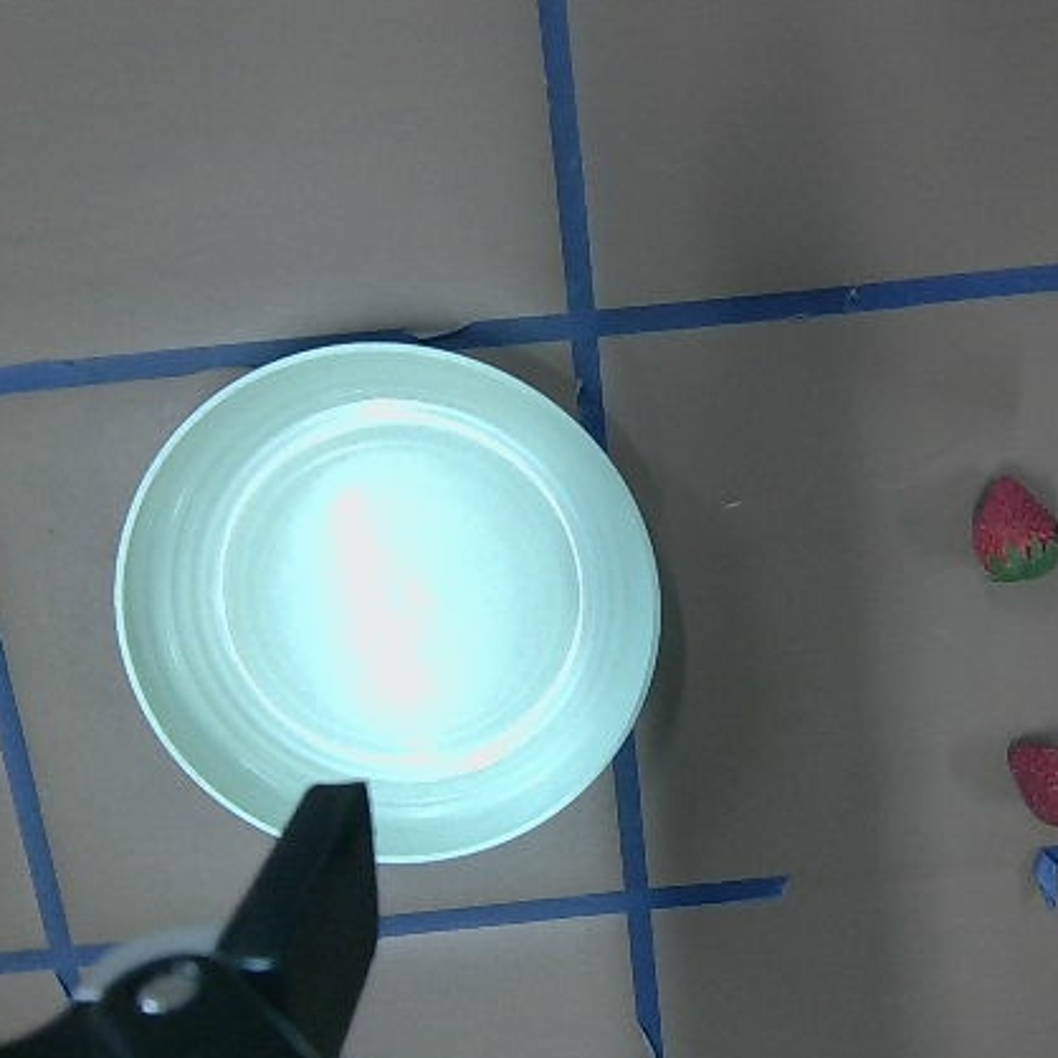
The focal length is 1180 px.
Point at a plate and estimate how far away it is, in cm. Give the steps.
Pixel: (385, 580)
Opposite edges: (122, 536), (651, 662)
Span in the image = √((651 − 122)² + (662 − 536)²) = 544 px
Real span ≈ 19.8 cm
Depth = focal length × real span ÷ span in the image = 1180 × 19.8 ÷ 544 = 42.9 cm
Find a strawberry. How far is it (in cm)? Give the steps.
Pixel: (1016, 530)
Opposite edges: (979, 503), (1047, 572)
Span in the image = √((1047 − 979)² + (572 − 503)²) = 97 px
Real span ≈ 3.6 cm
Depth = focal length × real span ÷ span in the image = 1180 × 3.6 ÷ 97 = 43.8 cm
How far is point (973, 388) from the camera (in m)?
0.447
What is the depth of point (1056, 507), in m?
0.459
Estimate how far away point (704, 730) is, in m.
0.477
